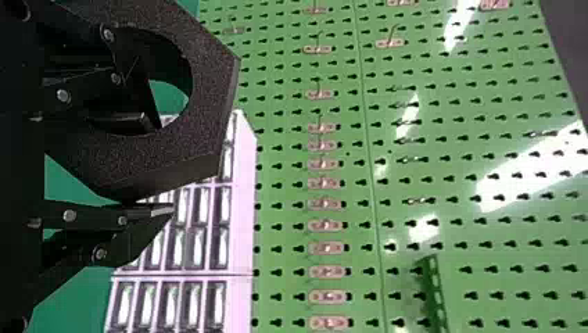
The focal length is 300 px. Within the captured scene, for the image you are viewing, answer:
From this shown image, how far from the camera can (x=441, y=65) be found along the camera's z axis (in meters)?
0.785

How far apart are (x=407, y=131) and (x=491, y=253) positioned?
32.2 centimetres

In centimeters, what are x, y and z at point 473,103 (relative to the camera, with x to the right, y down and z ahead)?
(44.3, -16.4, 73.9)

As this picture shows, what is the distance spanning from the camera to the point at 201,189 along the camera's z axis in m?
0.579

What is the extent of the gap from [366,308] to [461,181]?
35.3 cm

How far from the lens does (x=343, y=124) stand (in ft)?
2.496

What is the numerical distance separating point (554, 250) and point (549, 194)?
122 millimetres

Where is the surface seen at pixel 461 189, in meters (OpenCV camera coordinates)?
(0.373, 0.045, 0.671)

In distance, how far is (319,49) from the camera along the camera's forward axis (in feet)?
2.781

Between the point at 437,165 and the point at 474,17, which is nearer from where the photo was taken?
the point at 437,165

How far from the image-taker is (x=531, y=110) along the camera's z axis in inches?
28.17

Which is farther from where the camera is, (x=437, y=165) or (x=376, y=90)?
(x=376, y=90)

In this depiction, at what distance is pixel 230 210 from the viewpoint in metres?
0.554

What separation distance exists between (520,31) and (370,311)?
0.821 m

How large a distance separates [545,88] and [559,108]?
6.2 centimetres

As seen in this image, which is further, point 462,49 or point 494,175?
point 462,49

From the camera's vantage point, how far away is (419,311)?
0.597 meters

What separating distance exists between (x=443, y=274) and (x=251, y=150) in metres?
0.476

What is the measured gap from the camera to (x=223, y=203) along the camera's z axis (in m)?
0.558

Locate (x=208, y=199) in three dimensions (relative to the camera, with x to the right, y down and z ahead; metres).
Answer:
(-0.164, 0.056, 0.567)

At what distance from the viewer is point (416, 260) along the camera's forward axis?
2.075 feet
